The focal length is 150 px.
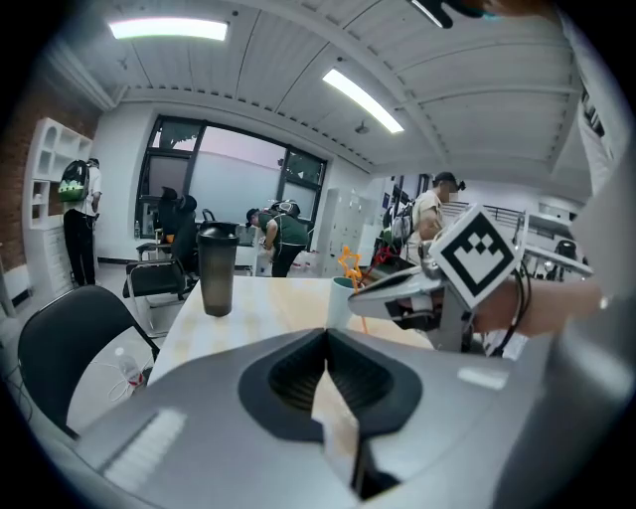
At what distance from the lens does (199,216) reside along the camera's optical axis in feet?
7.286

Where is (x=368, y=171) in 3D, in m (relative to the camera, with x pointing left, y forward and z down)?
(-1.205, 3.567, -2.166)

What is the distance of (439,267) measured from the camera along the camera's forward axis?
0.124 meters

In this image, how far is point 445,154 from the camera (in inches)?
76.66

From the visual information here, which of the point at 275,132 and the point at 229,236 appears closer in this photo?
the point at 229,236

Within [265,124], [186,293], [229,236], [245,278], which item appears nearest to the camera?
[229,236]

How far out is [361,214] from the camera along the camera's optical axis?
3250 millimetres

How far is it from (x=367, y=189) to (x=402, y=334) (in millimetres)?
4049

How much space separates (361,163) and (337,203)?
151.0 cm

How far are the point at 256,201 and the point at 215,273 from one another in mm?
2885

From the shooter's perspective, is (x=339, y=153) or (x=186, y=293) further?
(x=339, y=153)

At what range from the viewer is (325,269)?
3.121 m

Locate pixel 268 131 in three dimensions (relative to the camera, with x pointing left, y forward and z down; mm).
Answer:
(1000, 2257, -2282)

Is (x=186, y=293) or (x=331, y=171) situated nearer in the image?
(x=186, y=293)

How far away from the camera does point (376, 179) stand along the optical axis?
3.854m

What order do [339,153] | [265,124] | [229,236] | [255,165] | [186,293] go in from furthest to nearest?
[339,153], [255,165], [265,124], [186,293], [229,236]

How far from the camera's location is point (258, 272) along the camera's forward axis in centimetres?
241.2

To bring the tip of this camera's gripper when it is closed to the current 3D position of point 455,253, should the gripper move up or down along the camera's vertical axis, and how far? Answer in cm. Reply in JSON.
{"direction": "up", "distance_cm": 5.4}

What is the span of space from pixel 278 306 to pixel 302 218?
3.101m

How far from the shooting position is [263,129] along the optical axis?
218.4cm

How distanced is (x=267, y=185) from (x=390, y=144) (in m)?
2.592

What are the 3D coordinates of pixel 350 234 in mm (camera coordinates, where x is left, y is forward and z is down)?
(-612, 3226, -428)

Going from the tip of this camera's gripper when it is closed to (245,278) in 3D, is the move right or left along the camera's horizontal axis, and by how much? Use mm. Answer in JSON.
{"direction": "left", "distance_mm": 301}

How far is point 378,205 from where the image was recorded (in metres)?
4.128

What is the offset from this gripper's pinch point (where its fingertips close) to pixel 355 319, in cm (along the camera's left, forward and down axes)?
(-9.0, 30.9, 14.3)

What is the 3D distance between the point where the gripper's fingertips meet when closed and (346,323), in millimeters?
285

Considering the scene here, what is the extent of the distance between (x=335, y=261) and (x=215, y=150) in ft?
10.554
